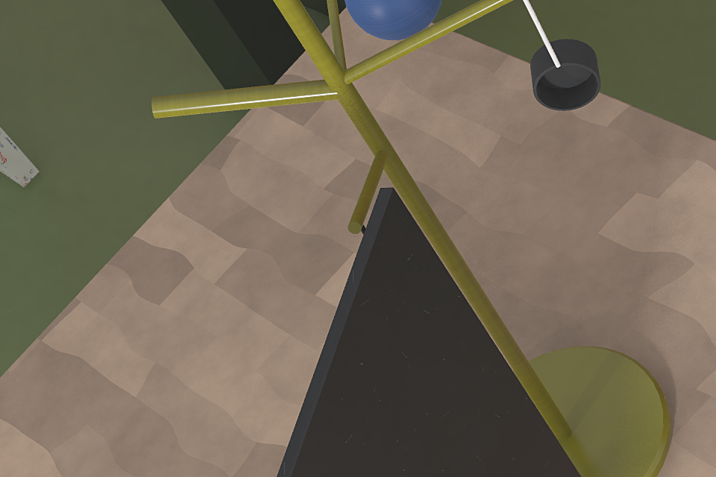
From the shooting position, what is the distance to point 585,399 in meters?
1.29

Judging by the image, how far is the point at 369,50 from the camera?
5.419 ft

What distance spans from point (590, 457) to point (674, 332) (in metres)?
0.12

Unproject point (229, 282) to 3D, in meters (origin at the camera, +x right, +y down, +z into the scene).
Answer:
(-0.115, 0.039, 1.543)

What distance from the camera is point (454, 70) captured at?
1.59 metres

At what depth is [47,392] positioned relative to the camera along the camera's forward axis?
155.6cm

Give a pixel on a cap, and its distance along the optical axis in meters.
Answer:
(567,77), 1.019 meters

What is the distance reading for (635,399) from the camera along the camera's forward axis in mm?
1273

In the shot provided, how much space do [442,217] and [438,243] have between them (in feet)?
1.25

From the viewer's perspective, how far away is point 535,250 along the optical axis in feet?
4.65

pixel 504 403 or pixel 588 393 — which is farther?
pixel 588 393

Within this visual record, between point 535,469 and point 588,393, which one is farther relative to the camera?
point 588,393

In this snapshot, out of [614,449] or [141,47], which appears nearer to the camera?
[614,449]

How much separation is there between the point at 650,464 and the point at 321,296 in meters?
0.37

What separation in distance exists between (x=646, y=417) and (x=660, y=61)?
1425 mm

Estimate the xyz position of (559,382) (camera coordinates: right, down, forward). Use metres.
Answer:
(0.153, 0.109, 1.310)

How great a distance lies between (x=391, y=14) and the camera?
3.725 ft

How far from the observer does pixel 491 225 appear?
1.45 meters
